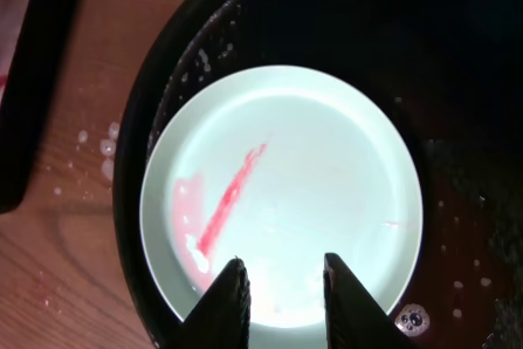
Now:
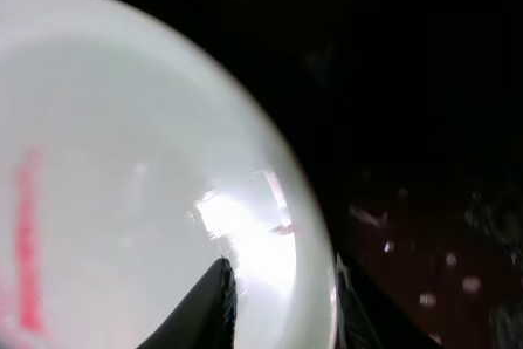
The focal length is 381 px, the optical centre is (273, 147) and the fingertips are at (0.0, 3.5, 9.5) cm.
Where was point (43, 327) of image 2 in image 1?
[209, 251]
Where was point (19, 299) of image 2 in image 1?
[205, 228]
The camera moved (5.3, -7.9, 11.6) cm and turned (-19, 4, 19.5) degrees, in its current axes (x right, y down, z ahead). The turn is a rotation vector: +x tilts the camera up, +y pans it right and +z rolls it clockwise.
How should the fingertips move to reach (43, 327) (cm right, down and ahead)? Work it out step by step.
Match in image 1: (209, 251)
Lens distortion: small
Without the rotation = (209, 251) rotated by (19, -4, -19.5) degrees = (201, 144)
Parallax in y = 144 - 327 = -183 px
Pixels from centre = 144 - 147 = -3 px
Depth = (focal length * move down - pixels from centre * move ahead) / parallax = (381 * (-7.9) - (-3) * 11.6) / (-183) = (-3009.9 - (-34.8)) / (-183) = -2975.1 / (-183) = 16.3 cm
Right of the camera ≈ -10.0 cm
Down from the camera ≈ 7.8 cm
From the fingertips = (right, down, depth) - fingertips = (-10.0, 7.8, 16.3) - (0.0, 3.5, 9.5) = (-10.0, 4.3, 6.8) cm
If I closed now, would that point be between the fingertips? no
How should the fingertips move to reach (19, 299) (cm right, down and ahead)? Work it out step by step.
Match in image 1: (205, 228)
Lens distortion: small
Without the rotation = (205, 228) rotated by (19, -4, -19.5) degrees = (189, 125)
Parallax in y = 125 - 299 = -174 px
Pixels from centre = 125 - 147 = -22 px
Depth = (focal length * move down - pixels from centre * move ahead) / parallax = (381 * (-7.9) - (-22) * 11.6) / (-174) = (-3009.9 - (-255.2)) / (-174) = -2754.7 / (-174) = 15.8 cm
Right of the camera ≈ -10.7 cm
Down from the camera ≈ 6.4 cm
From the fingertips = (right, down, depth) - fingertips = (-10.7, 6.4, 15.8) - (0.0, 3.5, 9.5) = (-10.7, 2.9, 6.3) cm
If I closed now, would that point be between the fingertips? no
